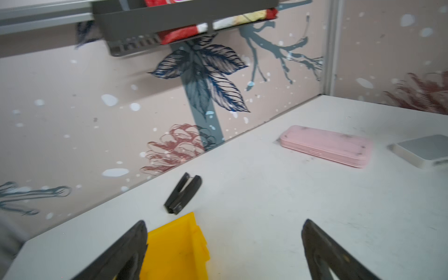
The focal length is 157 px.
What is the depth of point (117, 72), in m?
0.415
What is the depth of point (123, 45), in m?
0.297
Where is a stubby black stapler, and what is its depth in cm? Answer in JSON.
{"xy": [182, 194], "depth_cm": 37.4}
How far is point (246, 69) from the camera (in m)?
0.581
